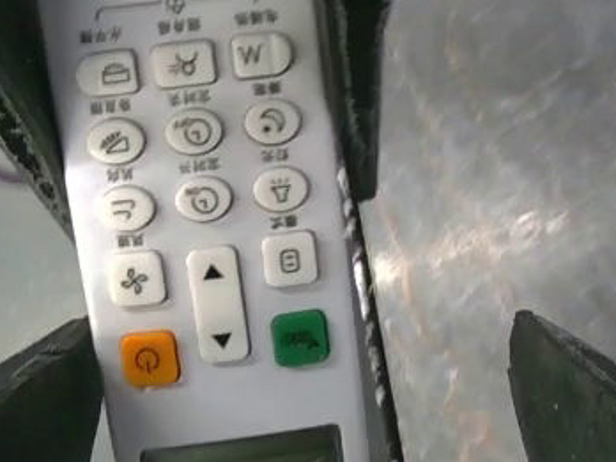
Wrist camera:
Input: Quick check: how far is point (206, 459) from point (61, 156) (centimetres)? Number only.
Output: 5.9
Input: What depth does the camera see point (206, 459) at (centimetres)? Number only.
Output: 13.6
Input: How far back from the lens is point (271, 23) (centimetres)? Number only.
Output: 12.6
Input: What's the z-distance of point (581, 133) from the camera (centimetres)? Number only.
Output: 34.3
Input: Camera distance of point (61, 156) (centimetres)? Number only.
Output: 13.1
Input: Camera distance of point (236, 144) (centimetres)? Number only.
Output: 12.8
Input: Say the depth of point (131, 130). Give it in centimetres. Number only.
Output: 12.5
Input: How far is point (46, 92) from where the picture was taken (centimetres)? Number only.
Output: 12.8
